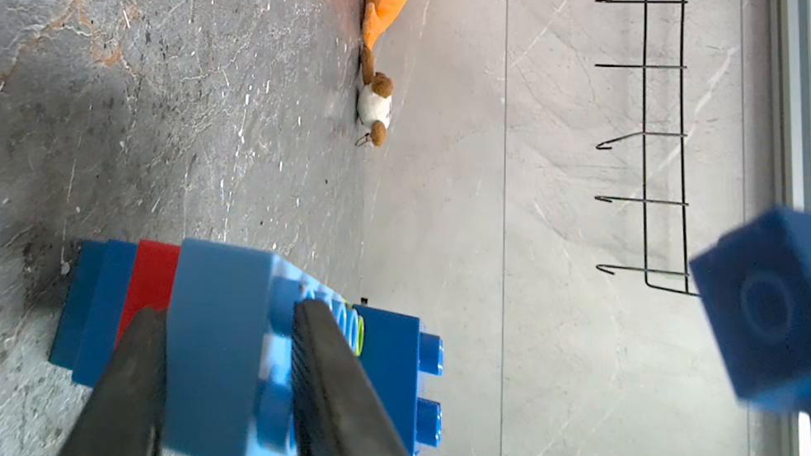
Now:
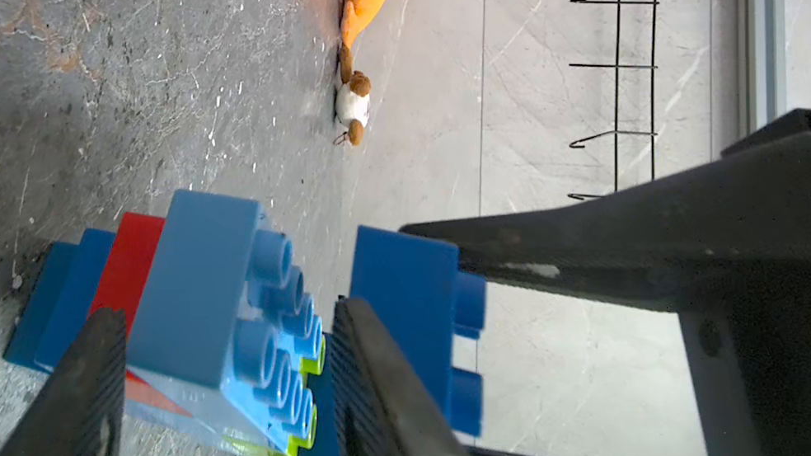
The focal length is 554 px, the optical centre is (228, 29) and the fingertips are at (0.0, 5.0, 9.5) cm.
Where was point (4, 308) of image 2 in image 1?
[54, 293]
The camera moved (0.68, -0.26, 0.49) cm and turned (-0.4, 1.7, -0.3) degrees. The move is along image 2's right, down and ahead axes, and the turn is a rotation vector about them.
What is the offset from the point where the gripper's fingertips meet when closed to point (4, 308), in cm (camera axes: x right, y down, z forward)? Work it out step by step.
Match in image 1: (54, 293)
Lens distortion: small
Without the rotation = (54, 293) rotated by (0.4, -1.7, 0.3) degrees = (35, 290)
Parallax in x = 35 − 4 = 31 px
Pixels from centre = 35 − 228 = -193 px
Depth = (focal length × move right − pixels from centre × move ahead) / parallax = (554 × 0.68 − (-193) × 0.49) / 31 = (376.72 − (-94.57)) / 31 = 471.29 / 31 = 15.2 cm
Right of the camera ≈ -6.2 cm
Down from the camera ≈ 7.2 cm
Offset = (right, down, depth) − fingertips = (-6.2, 7.2, 15.2) − (0.0, 5.0, 9.5) = (-6.2, 2.2, 5.7) cm
Between the fingers? no
